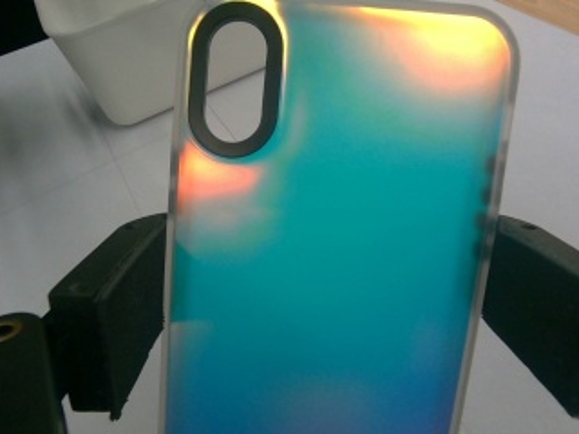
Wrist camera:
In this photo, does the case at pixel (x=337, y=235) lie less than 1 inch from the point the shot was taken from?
Nope.

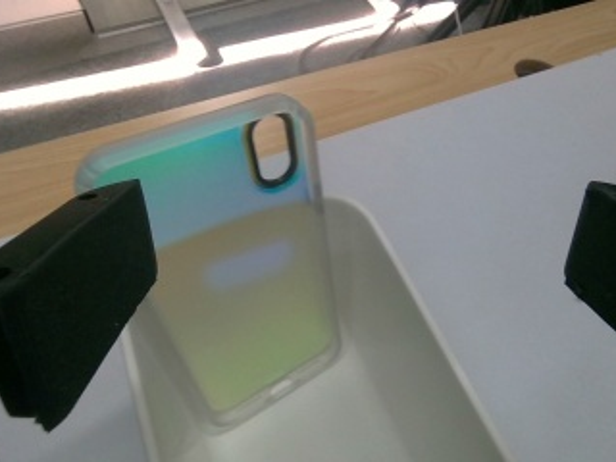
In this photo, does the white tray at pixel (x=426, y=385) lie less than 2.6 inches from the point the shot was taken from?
Nope.

